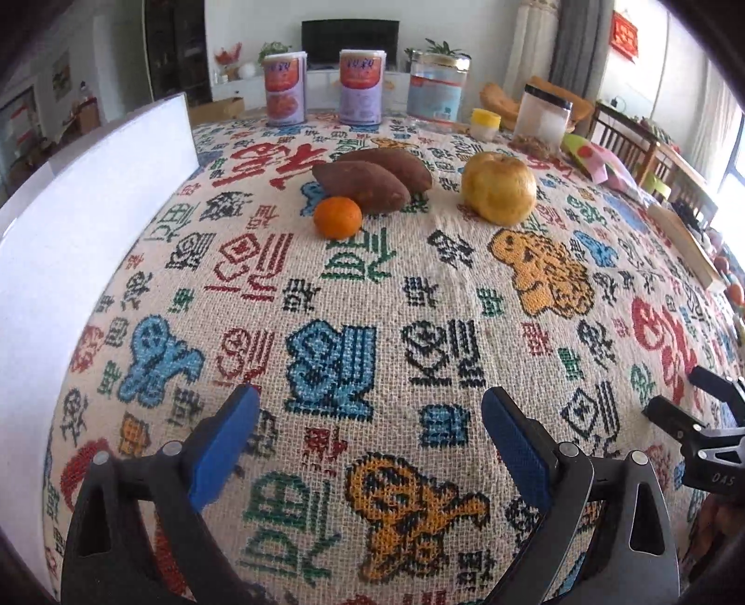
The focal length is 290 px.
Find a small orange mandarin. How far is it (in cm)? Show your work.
Position in the image: (337, 217)
Edges: (313, 218), (362, 218)
Size in pixels = 362 - 313 = 49 px
Physical size ~ 3.2 cm
Depth = focal length * physical size / size in pixels = 290 * 3.2 / 49 = 18.9 cm
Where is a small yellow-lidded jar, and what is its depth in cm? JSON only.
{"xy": [484, 123], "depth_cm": 34.0}
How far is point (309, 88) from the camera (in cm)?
199.5
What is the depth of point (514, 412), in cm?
8.4
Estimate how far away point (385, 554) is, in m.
0.081
